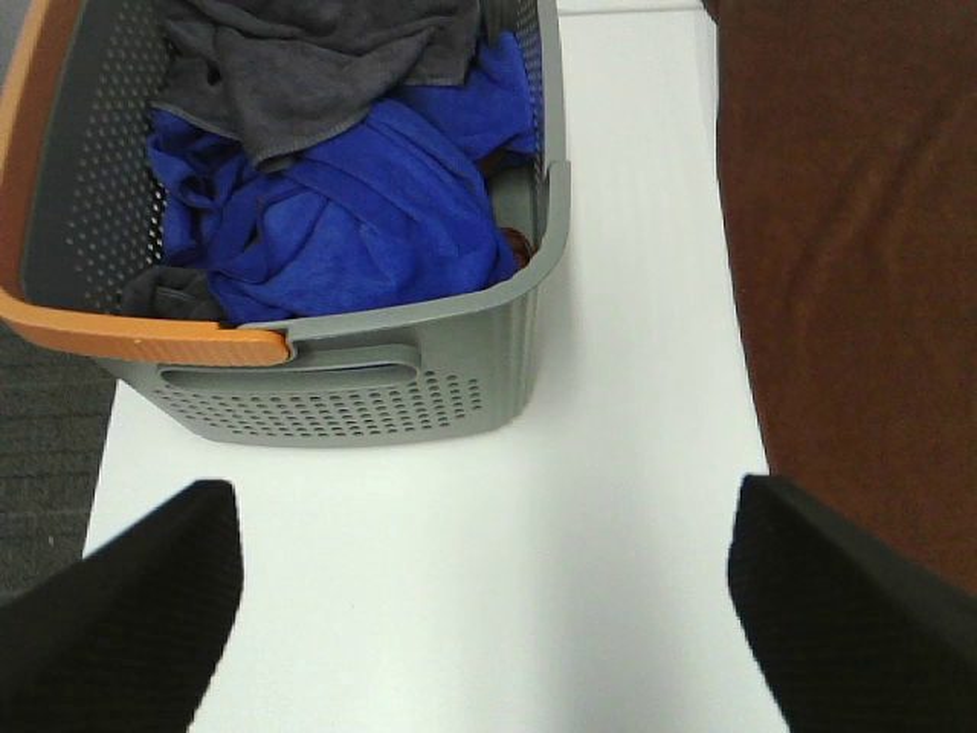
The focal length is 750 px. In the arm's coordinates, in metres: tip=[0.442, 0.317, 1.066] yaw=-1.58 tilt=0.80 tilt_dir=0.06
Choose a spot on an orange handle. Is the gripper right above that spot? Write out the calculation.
Orange handle: at (92, 329)
Going straight down, the gripper lands at: (513, 641)
Gap right in the picture ≈ -0.165 m
Gap up in the picture ≈ 0.106 m
Picture right, in the arm's axes = (cos(yaw), sin(yaw)) = (cos(-1.58), sin(-1.58)) = (-0.009, -1.000)
Picture up, in the arm's axes = (-sin(yaw), cos(yaw)) = (1.000, -0.009)
Move = gap right * picture right + gap up * picture up = -0.165 * (-0.009, -1.000) + 0.106 * (1.000, -0.009) = (0.107, 0.164) m
Goal = tip + move = (0.442, 0.317) + (0.107, 0.164) = (0.549, 0.481) m
Distance to move = sqrt(0.107^2 + 0.164^2) = 0.196 m
Lined up (within 0.02 m)? 0.196 >= 0.02, so no
